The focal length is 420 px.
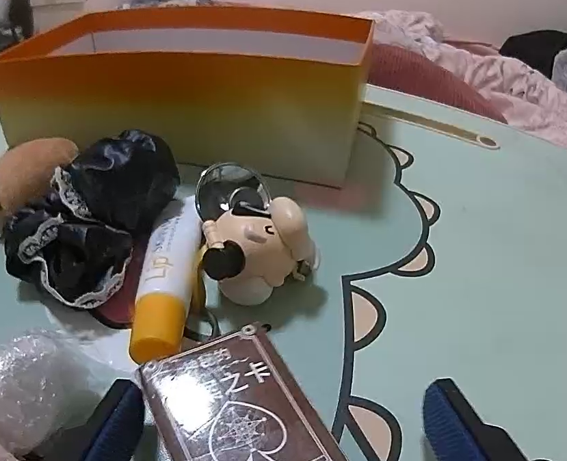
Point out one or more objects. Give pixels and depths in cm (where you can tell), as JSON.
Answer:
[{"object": "brown card box", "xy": [246, 436], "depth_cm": 9.7}, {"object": "cartoon figurine", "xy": [262, 245], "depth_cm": 14.2}, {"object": "black lace-trimmed cloth", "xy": [99, 211]}]

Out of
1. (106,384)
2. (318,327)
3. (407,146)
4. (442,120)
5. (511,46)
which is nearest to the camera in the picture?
(106,384)

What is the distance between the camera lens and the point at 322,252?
7.18 inches

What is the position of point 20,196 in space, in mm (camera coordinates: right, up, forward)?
(-129, 20, 178)

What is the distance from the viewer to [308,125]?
186 millimetres

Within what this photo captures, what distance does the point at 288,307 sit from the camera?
15.7 centimetres

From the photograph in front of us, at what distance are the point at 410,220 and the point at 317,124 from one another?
0.067 meters

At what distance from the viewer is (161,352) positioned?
122mm

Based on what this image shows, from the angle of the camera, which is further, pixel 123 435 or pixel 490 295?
pixel 490 295

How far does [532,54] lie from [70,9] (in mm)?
1581

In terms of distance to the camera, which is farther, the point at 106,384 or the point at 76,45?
the point at 76,45

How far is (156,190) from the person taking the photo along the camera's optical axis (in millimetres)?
171

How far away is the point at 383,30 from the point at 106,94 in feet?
1.658

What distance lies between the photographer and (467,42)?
1175 millimetres

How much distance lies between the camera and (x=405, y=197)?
0.219 metres

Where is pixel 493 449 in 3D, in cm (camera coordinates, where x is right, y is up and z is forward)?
(4.5, -4.5, 7.2)

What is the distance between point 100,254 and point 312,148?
0.105 m

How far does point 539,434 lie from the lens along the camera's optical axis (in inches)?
4.50
